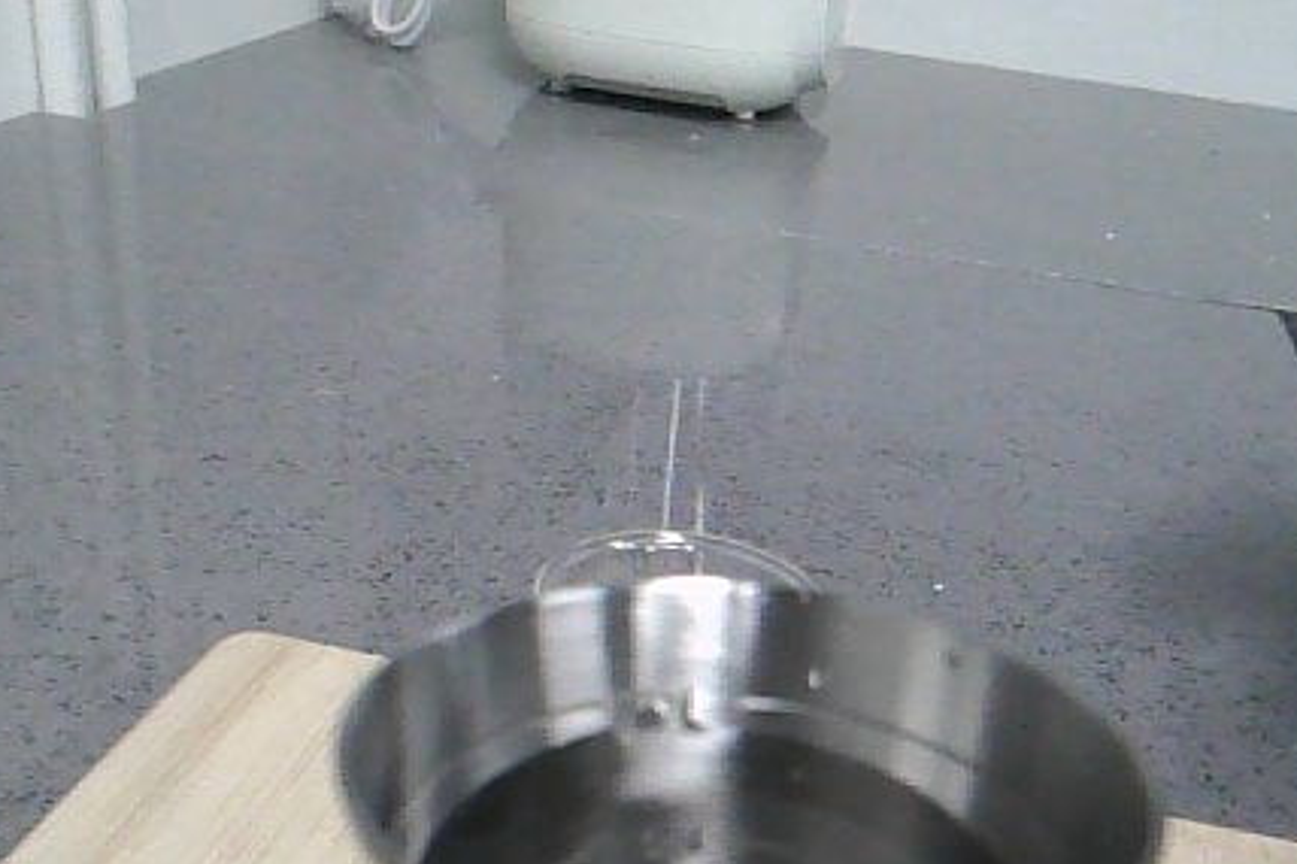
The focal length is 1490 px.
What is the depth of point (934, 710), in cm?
11.0
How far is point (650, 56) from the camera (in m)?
0.899
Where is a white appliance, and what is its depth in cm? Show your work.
Position in the image: (701, 25)
Edge pixels: (513, 33), (840, 33)
Span in the image = 840 - 513 = 327 px
True span ≈ 20.4 cm
Depth = focal length * true span / span in the image = 1490 * 20.4 / 327 = 93.0 cm
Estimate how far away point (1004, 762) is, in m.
0.105
